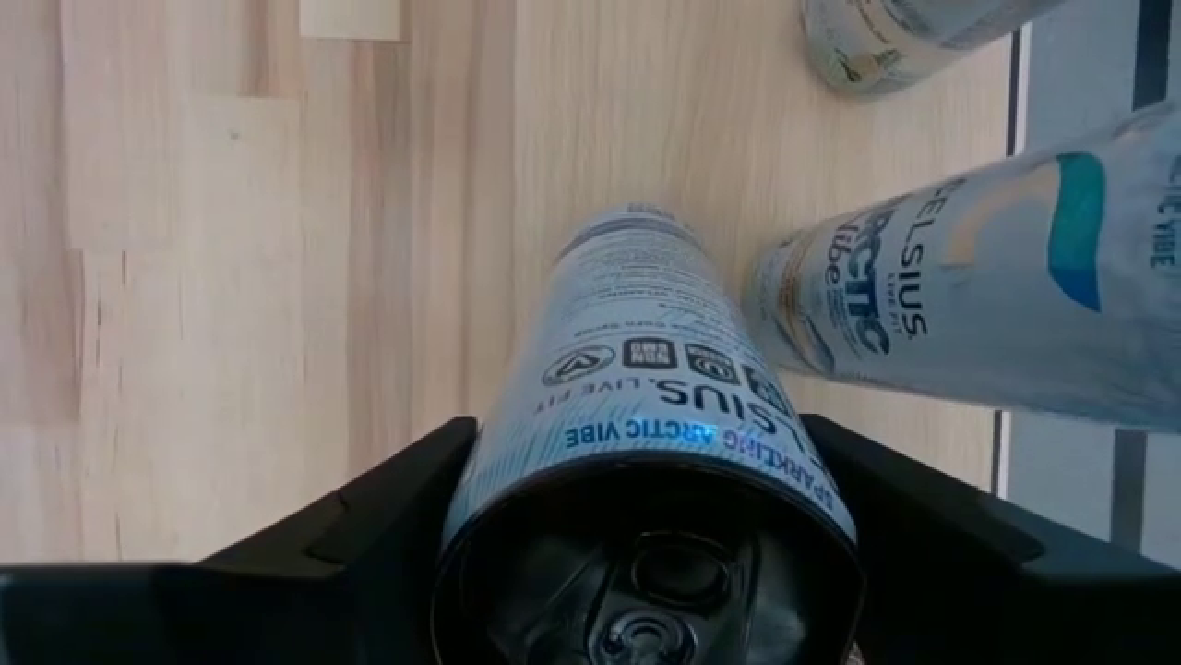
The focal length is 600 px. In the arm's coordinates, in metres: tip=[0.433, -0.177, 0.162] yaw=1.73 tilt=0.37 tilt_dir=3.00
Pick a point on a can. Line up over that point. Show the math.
Can: at (986, 292)
Going straight down, the gripper lands at: (644, 438)
Offset right in the image: about 0.063 m
Offset up in the image: about 0.026 m
Image right, in the arm's axes = (cos(yaw), sin(yaw)) = (cos(1.73), sin(1.73)) = (-0.159, 0.987)
Image up, in the arm's axes = (-sin(yaw), cos(yaw)) = (-0.987, -0.159)
Move = offset right * image right + offset up * image up = 0.063 * (-0.159, 0.987) + 0.026 * (-0.987, -0.159) = (-0.036, 0.058) m
Target = tip + move = (0.433, -0.177) + (-0.036, 0.058) = (0.397, -0.119) m
Length of the move = sqrt((-0.036)^2 + 0.058^2) = 0.068 m
Lined up before the move (within 0.02 m)? 0.068 >= 0.02, so no
